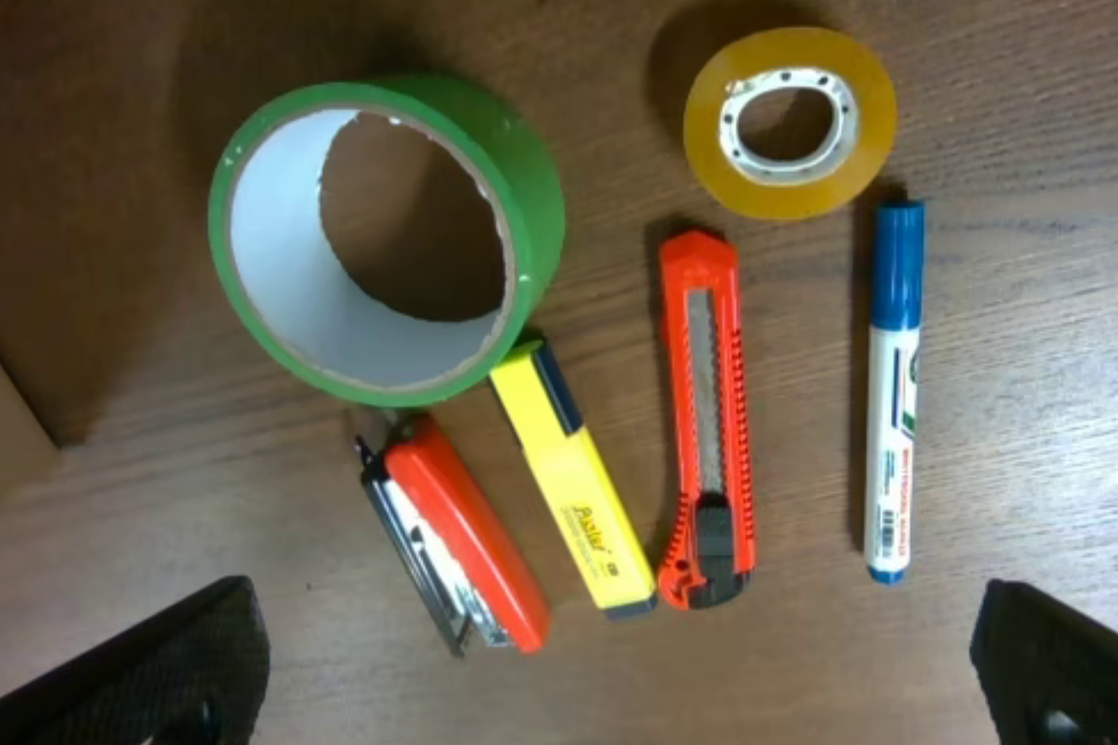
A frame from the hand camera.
<question>In this photo, which way should my eyes move to go from the wide green tape roll seen at (392,359) to the marker seen at (899,218), left or right?</question>
<answer>right</answer>
<question>Which of the marker seen at (899,218) or the wide green tape roll seen at (392,359) would come nearer the other if slid rightward in the camera's view?</question>
<answer>the wide green tape roll</answer>
<question>If the robot kept only the right half of the image, would the yellow tape roll seen at (787,58) still be visible?</question>
<answer>yes</answer>
<question>Pushing it toward the image centre, which direction does the yellow tape roll seen at (787,58) go: right or left?</question>
<answer>left</answer>
<question>Sliding a ruler held flat across the picture from its bottom edge upward, which of the wide green tape roll seen at (392,359) or the marker seen at (899,218) does the ruler reach first?</question>
<answer>the wide green tape roll</answer>
